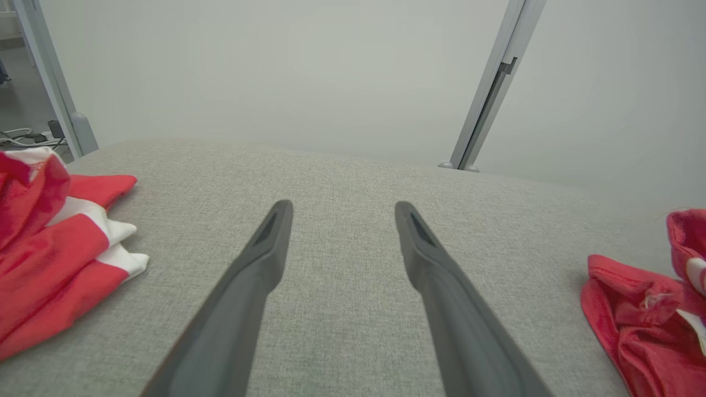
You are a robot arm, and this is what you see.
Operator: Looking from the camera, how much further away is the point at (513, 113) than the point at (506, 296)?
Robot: 42.0 cm
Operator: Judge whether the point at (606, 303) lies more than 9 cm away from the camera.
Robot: yes
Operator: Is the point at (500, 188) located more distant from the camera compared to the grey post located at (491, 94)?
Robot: no
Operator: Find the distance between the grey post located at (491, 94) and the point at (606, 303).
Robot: 54.7 cm
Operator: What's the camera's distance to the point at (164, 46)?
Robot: 57.7 cm
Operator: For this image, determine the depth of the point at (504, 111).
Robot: 62.0 cm
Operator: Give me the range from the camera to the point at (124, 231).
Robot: 19.3 cm
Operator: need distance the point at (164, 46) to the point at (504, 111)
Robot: 77.8 cm
